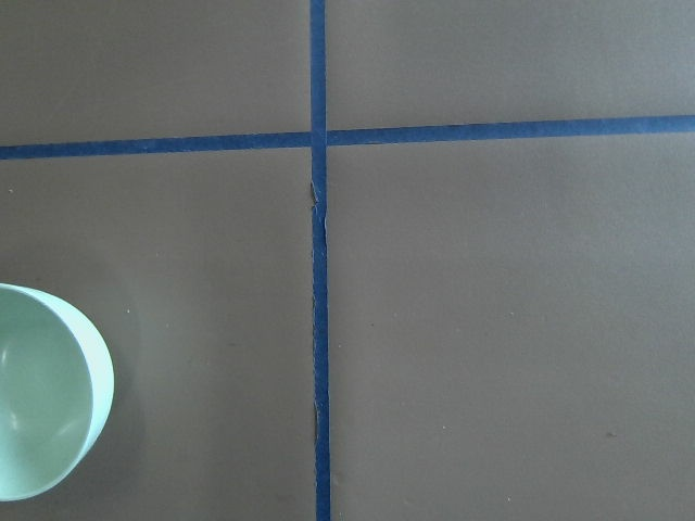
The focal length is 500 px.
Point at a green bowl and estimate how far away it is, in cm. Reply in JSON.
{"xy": [57, 369], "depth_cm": 35.6}
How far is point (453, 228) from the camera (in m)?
0.327
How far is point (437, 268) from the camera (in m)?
0.329
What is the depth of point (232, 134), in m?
0.343
